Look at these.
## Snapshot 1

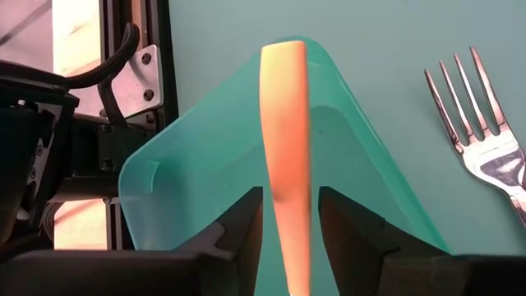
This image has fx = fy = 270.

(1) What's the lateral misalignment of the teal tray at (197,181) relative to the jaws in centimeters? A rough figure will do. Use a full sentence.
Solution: The lateral shift required before the jaws line up with the teal tray at (197,181) is 6 cm to the left.
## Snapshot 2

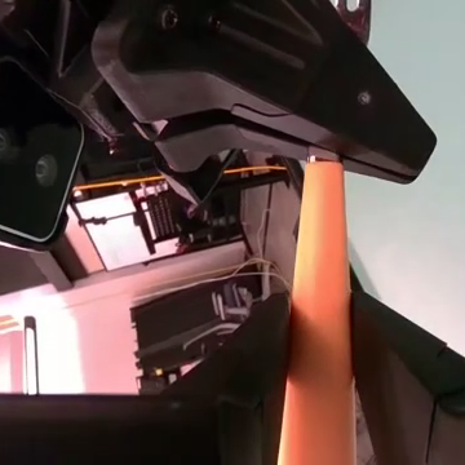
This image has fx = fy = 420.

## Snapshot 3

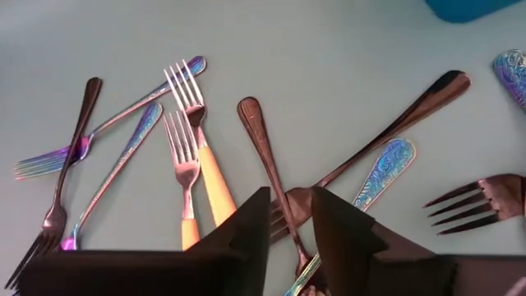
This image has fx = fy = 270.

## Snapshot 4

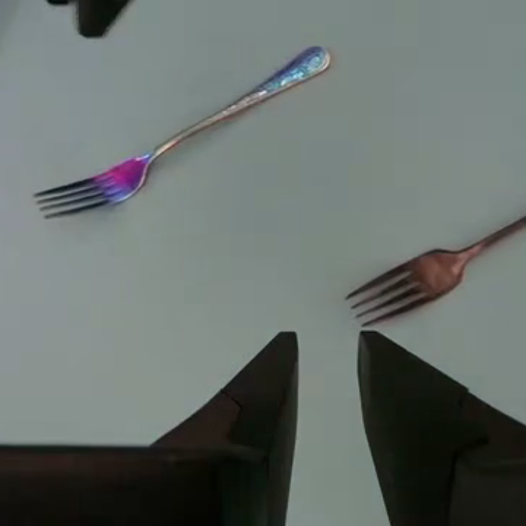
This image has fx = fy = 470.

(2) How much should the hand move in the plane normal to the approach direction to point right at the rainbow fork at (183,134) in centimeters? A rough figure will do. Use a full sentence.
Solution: For the TCP to aim directly at the rainbow fork at (183,134), the required in-plane correction is 8 cm to the left and 3 cm up.
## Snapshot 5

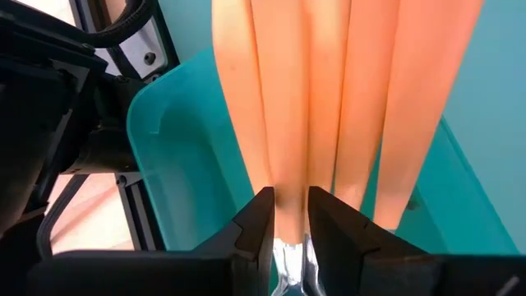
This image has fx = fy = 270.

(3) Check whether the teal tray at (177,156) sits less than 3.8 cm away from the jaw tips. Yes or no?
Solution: no
